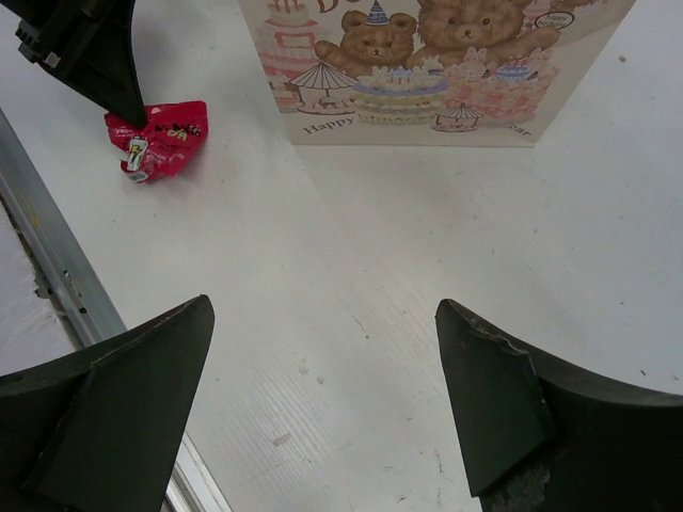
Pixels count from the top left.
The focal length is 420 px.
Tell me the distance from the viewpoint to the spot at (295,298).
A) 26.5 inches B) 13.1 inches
B)
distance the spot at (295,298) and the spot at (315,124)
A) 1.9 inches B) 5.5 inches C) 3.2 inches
B)
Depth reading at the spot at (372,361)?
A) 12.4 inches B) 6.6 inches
A)
